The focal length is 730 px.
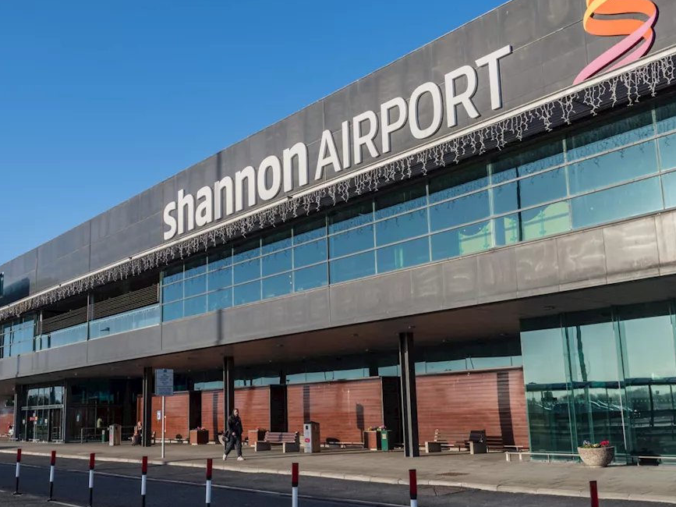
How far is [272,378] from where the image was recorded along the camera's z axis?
119 ft

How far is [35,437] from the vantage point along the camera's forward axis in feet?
165

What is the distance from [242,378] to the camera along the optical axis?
1517 inches

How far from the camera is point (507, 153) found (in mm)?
20255

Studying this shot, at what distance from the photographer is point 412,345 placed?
2483cm

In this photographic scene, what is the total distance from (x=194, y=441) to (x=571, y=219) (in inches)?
1014

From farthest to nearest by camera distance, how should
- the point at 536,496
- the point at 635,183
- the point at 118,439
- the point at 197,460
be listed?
the point at 118,439, the point at 197,460, the point at 635,183, the point at 536,496

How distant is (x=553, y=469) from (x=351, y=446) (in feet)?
42.4

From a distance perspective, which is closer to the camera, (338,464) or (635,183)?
(635,183)

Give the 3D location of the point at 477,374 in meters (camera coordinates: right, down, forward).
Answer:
(5.08, 4.40, 26.97)

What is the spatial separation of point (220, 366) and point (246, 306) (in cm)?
1214

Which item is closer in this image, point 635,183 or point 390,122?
point 635,183

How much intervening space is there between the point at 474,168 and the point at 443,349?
9.57 m

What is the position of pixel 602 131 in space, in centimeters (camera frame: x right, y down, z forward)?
(648, -299, 1846)

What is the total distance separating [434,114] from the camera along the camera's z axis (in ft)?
68.4

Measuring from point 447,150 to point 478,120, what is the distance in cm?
122

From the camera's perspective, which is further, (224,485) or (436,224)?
(436,224)

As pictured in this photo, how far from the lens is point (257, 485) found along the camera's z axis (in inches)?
715

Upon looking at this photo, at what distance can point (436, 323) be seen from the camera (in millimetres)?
23234

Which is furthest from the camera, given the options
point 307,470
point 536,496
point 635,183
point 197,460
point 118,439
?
point 118,439

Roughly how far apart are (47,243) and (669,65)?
36095 mm

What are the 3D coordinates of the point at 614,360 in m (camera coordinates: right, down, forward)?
(7.36, 2.87, 19.97)

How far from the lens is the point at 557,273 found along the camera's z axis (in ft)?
59.7
